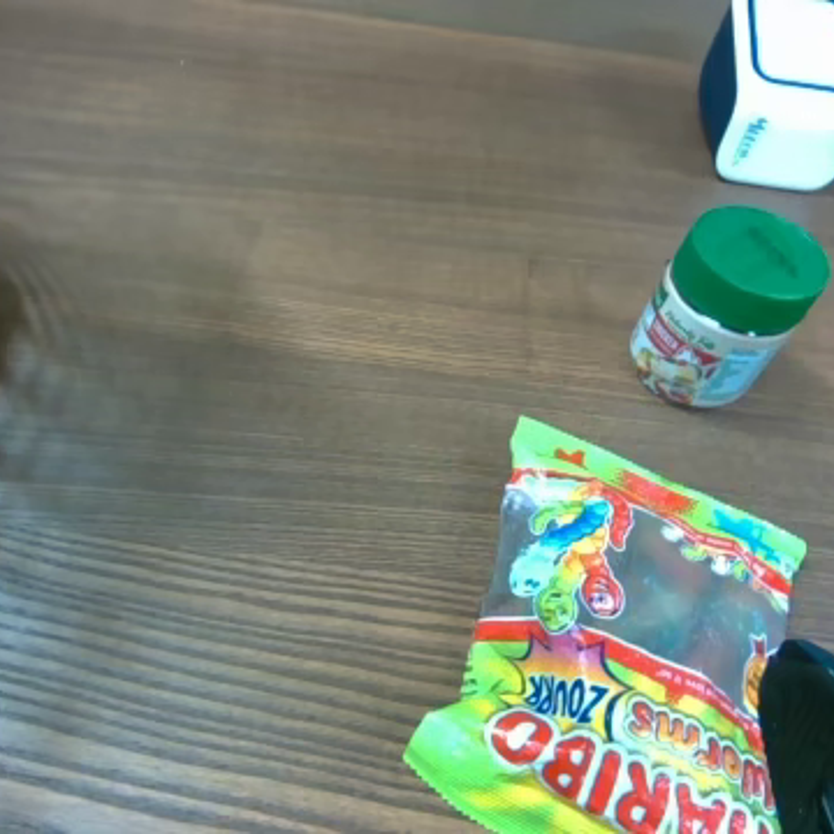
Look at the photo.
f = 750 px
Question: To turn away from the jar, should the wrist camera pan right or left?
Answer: Left.

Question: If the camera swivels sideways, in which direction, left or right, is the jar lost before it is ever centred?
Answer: Left.

